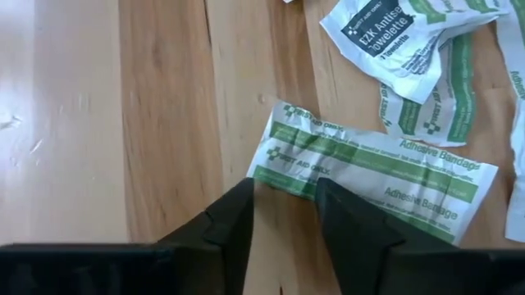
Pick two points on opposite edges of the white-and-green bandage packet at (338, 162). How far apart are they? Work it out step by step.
True span ≈ 7.2 cm
Edge pixels: (262, 139), (478, 206)
Span in pixels = √((478 - 262)² + (206 - 139)²) = 226 px
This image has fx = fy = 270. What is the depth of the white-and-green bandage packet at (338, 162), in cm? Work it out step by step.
Depth = focal length · true span / span in pixels = 270 · 7.2 / 226 = 8.6 cm
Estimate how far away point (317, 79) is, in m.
0.092
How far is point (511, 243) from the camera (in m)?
0.084
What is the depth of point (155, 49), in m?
0.096
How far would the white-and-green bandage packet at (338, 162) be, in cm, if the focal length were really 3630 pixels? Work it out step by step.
Depth = focal length · true span / span in pixels = 3630 · 7.2 / 226 = 115.6 cm
